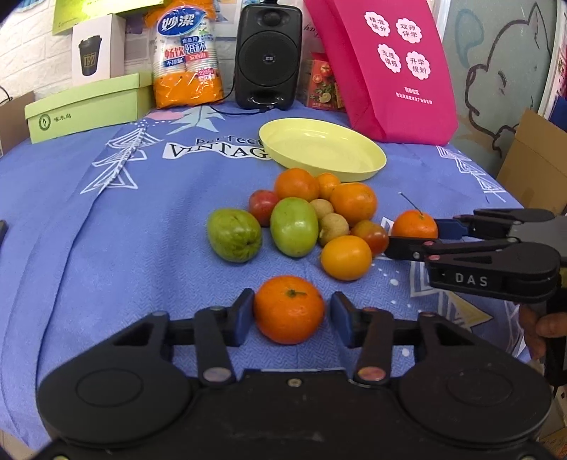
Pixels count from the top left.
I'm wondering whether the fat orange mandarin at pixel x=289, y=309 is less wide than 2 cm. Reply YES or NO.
NO
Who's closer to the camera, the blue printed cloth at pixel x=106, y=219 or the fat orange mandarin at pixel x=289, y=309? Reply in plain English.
The fat orange mandarin is nearer.
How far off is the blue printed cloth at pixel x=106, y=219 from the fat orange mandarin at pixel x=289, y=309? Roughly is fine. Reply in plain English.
That's roughly 19 cm.
